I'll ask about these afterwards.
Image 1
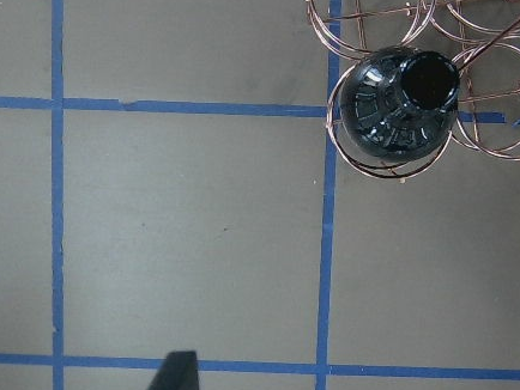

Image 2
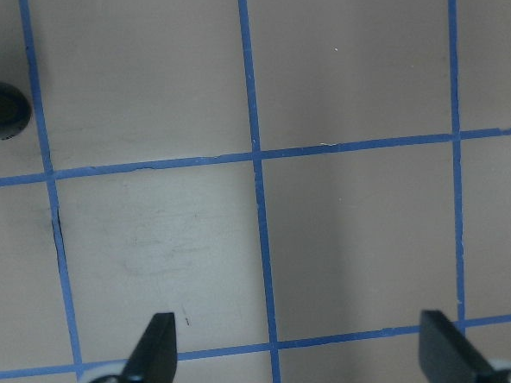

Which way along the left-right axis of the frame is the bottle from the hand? left
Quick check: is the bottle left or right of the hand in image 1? right
